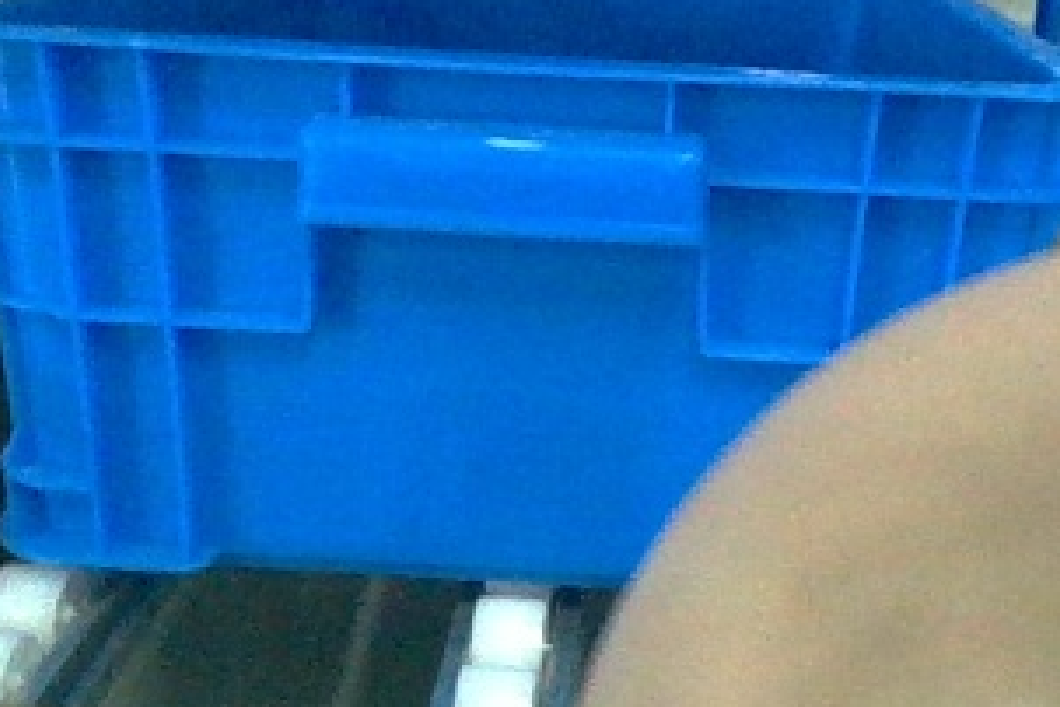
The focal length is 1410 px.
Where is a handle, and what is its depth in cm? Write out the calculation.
Pixel: (372, 173)
Edge pixels: (304, 171), (705, 192)
Span in pixels = √((705 - 304)² + (192 - 171)²) = 402 px
Actual span ≈ 10.2 cm
Depth = focal length · actual span / span in pixels = 1410 · 10.2 / 402 = 35.8 cm
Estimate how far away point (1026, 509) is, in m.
0.067
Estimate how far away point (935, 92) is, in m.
0.352
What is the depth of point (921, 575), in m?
0.068
